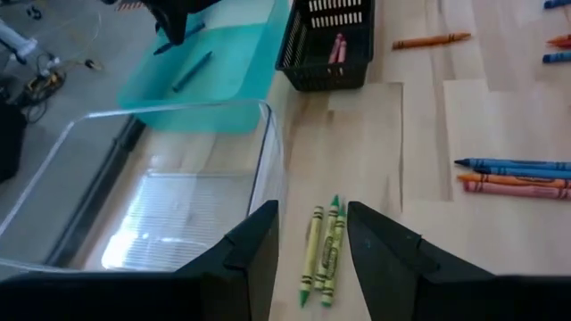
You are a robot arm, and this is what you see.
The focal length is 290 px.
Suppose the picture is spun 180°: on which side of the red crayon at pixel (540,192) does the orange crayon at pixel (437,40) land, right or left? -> right
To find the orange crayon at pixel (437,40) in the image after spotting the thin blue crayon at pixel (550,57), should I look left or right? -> left
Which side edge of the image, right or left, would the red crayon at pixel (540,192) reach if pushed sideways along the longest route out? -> left
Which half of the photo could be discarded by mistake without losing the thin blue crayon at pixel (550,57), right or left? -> left
